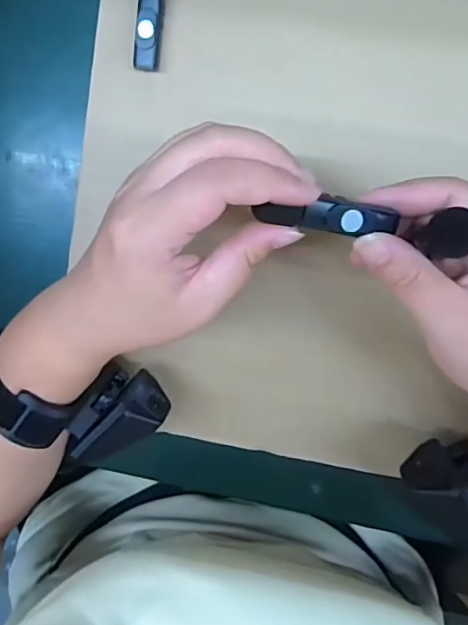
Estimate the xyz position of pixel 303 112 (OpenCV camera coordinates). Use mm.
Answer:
(45, -132, 309)

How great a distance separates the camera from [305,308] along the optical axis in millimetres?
341

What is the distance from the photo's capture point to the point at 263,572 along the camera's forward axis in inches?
11.80

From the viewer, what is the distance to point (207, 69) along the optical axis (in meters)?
0.292

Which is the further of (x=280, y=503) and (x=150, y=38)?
(x=280, y=503)

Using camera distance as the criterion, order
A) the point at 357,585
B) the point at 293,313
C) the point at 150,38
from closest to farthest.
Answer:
1. the point at 150,38
2. the point at 357,585
3. the point at 293,313

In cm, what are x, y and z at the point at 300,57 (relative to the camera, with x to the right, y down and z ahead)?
(4.3, -16.4, 29.7)

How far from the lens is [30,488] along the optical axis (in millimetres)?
325

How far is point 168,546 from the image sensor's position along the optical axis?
317mm

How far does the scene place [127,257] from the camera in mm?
190

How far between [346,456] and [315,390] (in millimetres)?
46

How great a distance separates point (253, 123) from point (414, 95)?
108 mm

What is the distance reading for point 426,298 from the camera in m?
0.219

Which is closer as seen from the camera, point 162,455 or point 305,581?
point 305,581

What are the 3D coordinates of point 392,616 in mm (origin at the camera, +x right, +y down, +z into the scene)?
(77, 148, 283)

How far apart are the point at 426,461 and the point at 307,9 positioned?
0.273 metres

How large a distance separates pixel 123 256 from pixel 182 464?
0.765 ft

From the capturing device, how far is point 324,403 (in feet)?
1.136

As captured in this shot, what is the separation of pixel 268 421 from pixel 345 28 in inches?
10.17

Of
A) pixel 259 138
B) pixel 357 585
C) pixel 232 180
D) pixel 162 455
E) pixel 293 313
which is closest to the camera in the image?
pixel 232 180

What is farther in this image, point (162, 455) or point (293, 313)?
point (162, 455)

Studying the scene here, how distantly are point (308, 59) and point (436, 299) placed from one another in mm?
178

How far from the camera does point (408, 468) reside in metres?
0.300
